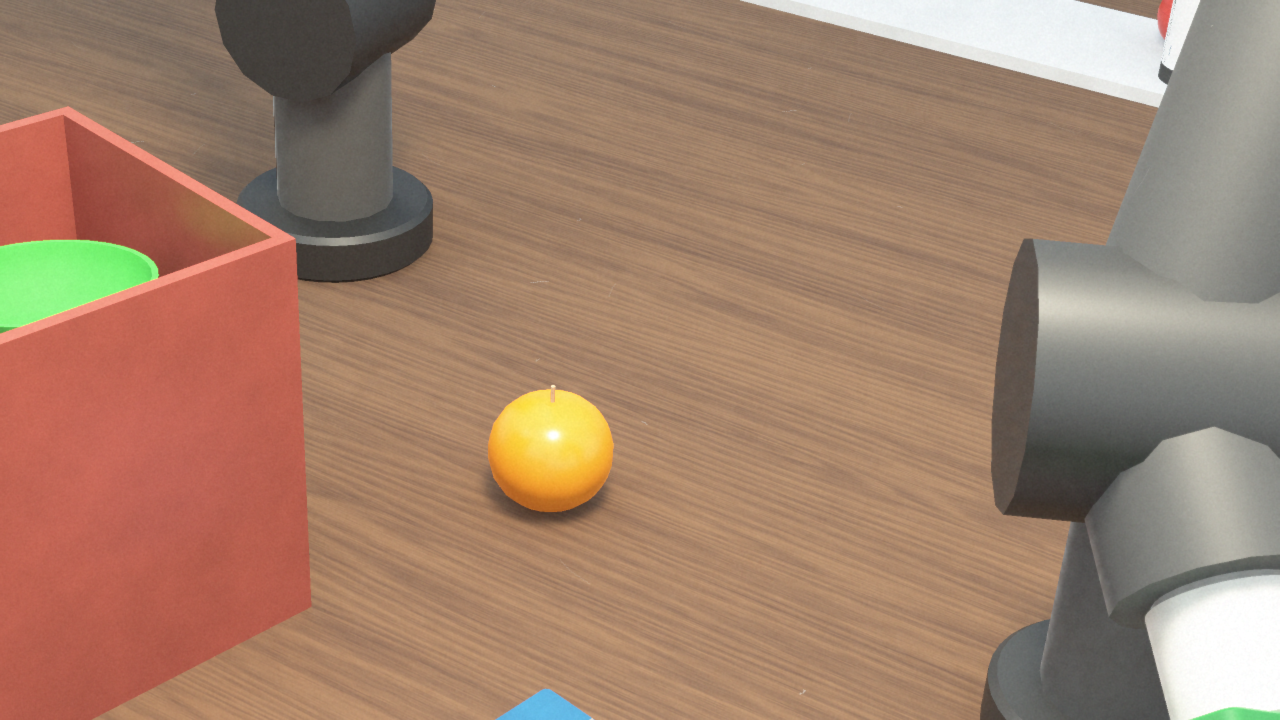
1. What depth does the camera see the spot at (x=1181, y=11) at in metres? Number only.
1.65
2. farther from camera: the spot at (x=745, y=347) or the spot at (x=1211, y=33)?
spot at (x=745, y=347)
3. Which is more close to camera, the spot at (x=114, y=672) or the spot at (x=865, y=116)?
spot at (x=114, y=672)
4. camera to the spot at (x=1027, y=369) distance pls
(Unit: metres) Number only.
0.59
